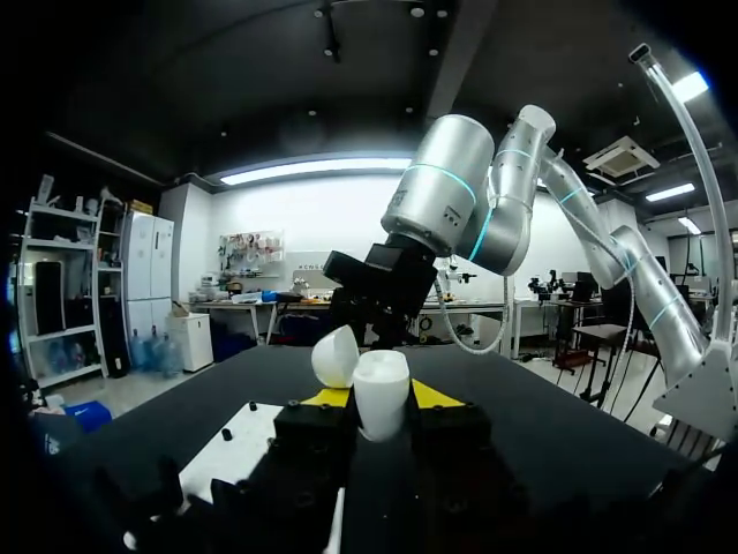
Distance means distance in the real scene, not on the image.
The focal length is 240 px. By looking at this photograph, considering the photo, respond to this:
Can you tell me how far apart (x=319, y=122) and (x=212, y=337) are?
10.327 ft

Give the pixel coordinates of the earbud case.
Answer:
[381, 406]

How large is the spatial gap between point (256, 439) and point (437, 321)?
2932mm

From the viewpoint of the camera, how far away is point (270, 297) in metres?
2.601

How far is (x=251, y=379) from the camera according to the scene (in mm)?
401

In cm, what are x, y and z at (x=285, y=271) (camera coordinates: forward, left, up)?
(306.2, 134.7, 25.2)

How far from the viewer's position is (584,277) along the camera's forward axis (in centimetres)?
292.5

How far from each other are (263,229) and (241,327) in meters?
1.407

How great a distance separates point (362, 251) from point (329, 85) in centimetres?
221.7

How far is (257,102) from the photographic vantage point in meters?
2.098

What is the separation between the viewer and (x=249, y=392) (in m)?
0.340

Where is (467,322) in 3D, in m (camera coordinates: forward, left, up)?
(3.166, -1.109, -0.435)

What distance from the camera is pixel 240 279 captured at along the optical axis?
9.982 feet

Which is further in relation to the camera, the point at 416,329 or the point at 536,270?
the point at 536,270

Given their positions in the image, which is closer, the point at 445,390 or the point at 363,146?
the point at 445,390

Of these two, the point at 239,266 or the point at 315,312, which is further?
the point at 239,266

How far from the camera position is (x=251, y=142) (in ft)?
8.844

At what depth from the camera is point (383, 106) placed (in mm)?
2486
